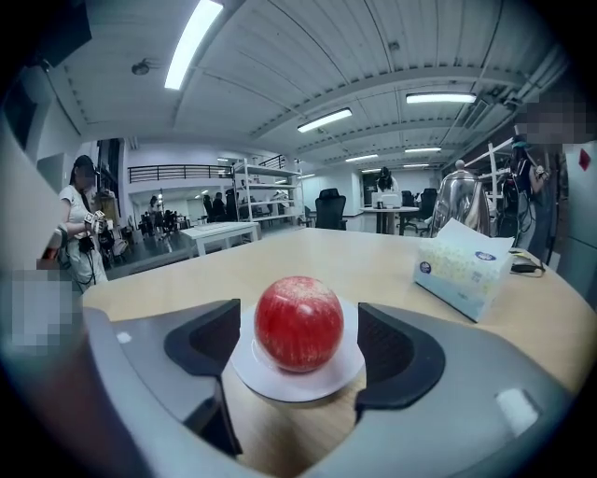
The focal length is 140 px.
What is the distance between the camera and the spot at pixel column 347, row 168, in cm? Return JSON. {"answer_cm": 452}
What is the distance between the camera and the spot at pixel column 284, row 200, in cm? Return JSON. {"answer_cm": 356}
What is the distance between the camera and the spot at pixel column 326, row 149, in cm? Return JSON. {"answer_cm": 406}
